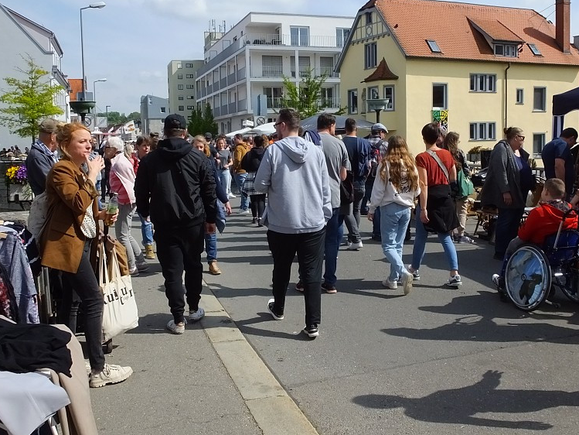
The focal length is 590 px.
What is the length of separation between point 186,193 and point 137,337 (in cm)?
132

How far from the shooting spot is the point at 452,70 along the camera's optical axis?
1478 inches

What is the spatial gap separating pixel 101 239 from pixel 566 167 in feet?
21.1

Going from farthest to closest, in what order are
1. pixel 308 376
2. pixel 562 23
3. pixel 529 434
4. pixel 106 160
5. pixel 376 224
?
1. pixel 562 23
2. pixel 106 160
3. pixel 376 224
4. pixel 308 376
5. pixel 529 434

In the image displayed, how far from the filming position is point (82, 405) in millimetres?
2859

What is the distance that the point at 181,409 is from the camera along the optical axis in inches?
151

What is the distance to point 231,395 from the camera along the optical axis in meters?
4.03

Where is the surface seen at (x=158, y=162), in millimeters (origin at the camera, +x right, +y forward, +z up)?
(-1142, 5159, 484)

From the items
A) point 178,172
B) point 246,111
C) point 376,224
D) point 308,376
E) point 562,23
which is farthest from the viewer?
point 246,111

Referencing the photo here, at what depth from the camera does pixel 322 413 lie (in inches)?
148

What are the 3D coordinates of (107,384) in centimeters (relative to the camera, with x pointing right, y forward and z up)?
(-126, 422, -115)

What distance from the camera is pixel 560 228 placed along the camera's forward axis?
18.0ft

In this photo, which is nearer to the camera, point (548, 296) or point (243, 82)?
point (548, 296)

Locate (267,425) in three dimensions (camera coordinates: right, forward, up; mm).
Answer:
(-132, 3618, -1240)

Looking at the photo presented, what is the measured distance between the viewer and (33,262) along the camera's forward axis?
4.17m

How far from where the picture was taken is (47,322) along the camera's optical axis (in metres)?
4.47

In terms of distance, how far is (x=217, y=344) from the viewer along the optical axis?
198 inches

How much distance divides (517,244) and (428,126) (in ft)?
5.62

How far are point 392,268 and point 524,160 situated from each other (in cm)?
268

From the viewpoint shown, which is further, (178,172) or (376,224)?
(376,224)

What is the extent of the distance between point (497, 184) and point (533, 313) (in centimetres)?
219

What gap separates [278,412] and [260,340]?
4.42 ft
